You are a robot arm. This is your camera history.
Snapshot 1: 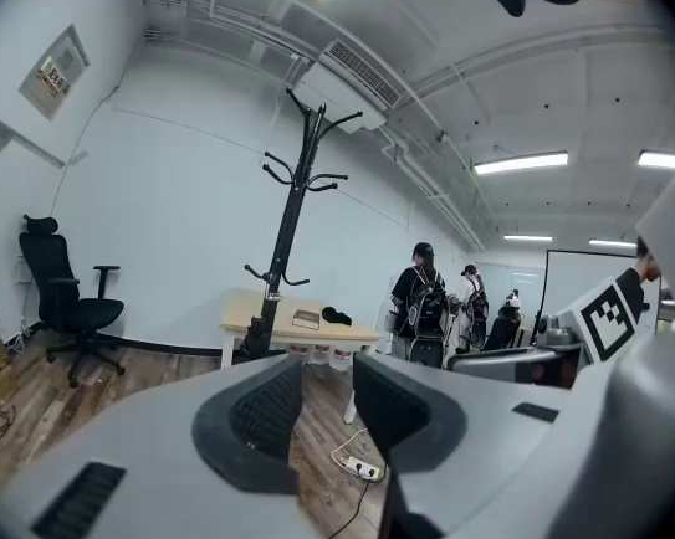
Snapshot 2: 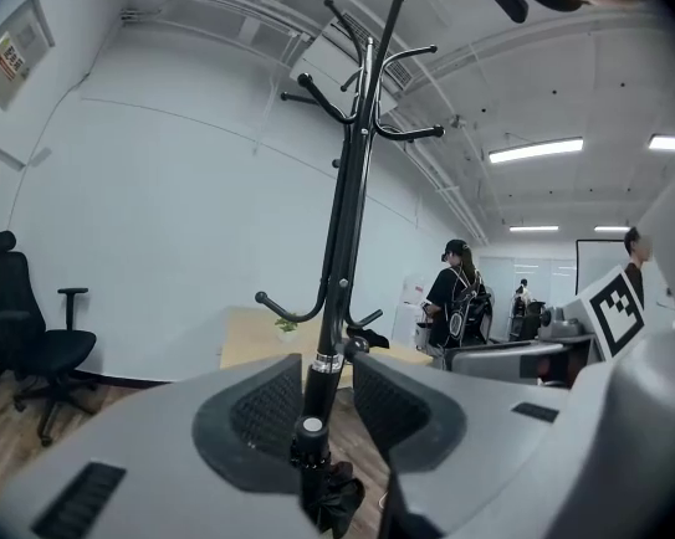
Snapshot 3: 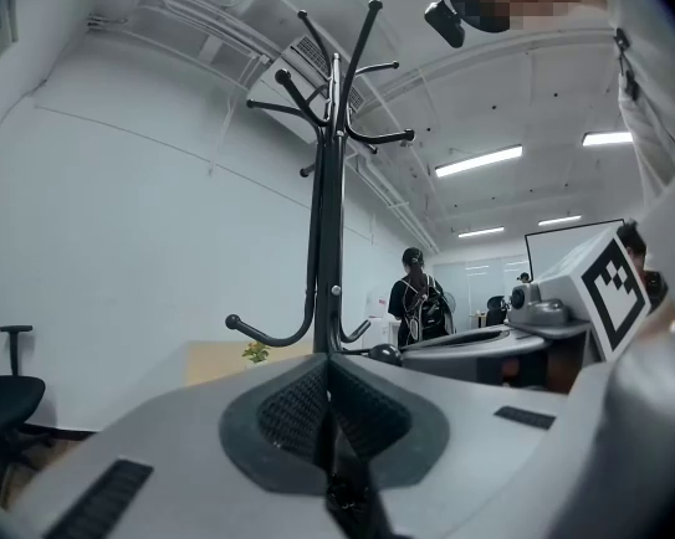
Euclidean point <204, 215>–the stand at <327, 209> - 1.36 m
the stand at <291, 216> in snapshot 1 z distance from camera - 0.58 m
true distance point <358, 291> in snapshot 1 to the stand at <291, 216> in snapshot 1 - 2.12 m
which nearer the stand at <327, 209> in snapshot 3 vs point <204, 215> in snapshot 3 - the stand at <327, 209> in snapshot 3
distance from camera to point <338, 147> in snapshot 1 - 2.15 m
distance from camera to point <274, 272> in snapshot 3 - 1.60 m
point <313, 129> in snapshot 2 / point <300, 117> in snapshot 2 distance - 0.19 m
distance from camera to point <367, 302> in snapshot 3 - 2.78 m
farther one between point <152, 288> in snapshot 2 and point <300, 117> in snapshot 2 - point <300, 117> in snapshot 2
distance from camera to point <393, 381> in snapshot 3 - 0.07 m
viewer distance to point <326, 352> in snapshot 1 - 2.03 m
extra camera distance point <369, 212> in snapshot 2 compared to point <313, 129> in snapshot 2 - 0.57 m
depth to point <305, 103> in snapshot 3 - 0.21 m
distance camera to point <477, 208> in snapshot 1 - 3.91 m
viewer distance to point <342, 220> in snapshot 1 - 2.31 m
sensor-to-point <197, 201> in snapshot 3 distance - 1.11 m
